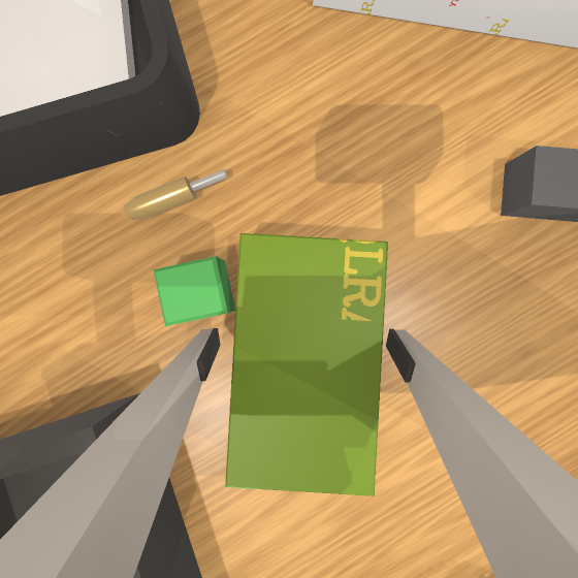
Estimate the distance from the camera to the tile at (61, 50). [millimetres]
113 mm

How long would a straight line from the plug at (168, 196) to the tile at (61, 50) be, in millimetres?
84 mm

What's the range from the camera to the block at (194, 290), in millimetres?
103 mm

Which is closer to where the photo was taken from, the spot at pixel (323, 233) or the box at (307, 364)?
the box at (307, 364)

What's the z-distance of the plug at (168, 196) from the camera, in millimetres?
111 mm

